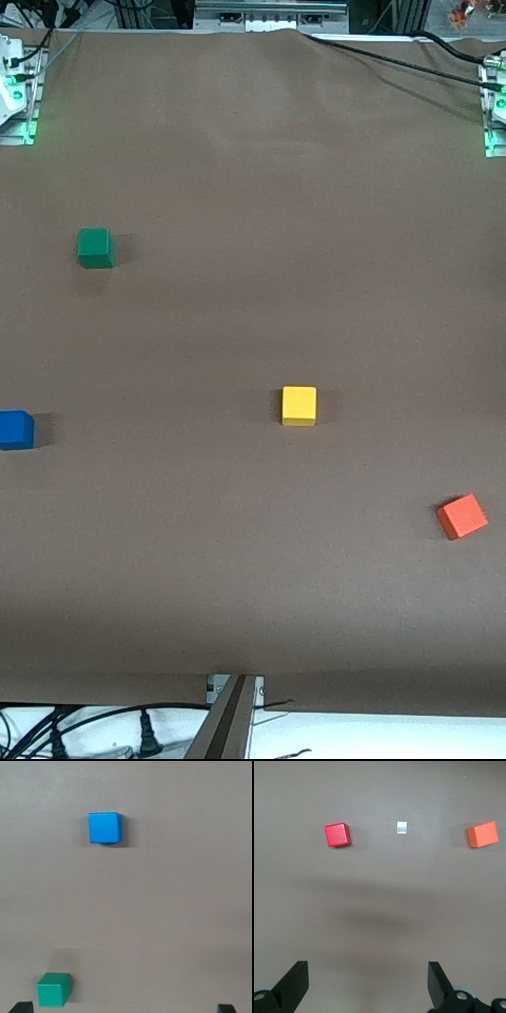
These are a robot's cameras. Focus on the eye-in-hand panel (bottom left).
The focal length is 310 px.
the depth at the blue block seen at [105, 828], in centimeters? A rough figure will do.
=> 53 cm
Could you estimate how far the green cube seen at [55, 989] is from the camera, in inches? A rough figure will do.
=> 24 in
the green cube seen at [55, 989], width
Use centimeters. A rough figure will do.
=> 7 cm
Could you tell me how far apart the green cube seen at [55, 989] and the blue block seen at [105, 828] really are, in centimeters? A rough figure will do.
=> 32 cm
